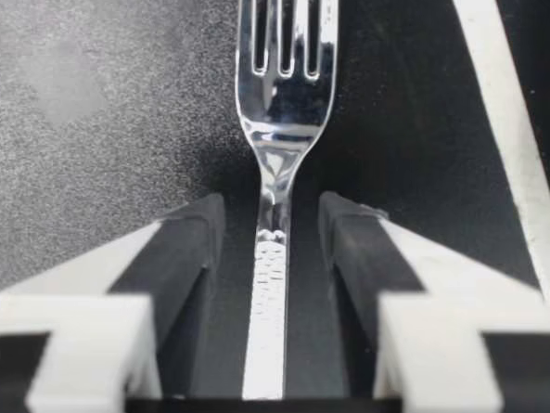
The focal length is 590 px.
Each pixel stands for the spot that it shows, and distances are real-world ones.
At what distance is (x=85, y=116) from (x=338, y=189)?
7.2 cm

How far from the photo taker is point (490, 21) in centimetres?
14.5

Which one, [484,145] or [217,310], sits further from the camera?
[217,310]

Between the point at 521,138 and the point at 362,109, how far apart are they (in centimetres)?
4.2

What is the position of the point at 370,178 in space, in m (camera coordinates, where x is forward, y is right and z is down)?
(0.160, 0.026, -0.008)

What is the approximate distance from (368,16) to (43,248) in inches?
4.49

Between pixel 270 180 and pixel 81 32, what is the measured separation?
6.2cm

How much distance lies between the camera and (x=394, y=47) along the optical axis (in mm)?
148

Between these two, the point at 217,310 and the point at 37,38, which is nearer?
the point at 37,38

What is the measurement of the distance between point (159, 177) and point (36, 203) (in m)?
0.038

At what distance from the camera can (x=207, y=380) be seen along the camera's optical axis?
0.187 m

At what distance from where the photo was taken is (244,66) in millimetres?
149

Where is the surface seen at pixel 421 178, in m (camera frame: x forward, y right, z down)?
(0.159, 0.039, -0.007)

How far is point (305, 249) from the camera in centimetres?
16.9

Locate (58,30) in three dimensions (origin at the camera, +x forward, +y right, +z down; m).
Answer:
(0.152, -0.056, -0.046)

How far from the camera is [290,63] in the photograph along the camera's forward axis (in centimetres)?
14.8

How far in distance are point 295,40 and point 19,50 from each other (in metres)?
0.073

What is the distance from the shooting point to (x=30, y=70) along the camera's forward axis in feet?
0.515

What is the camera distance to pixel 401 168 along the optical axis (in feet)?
0.520

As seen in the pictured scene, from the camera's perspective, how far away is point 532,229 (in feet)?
0.535
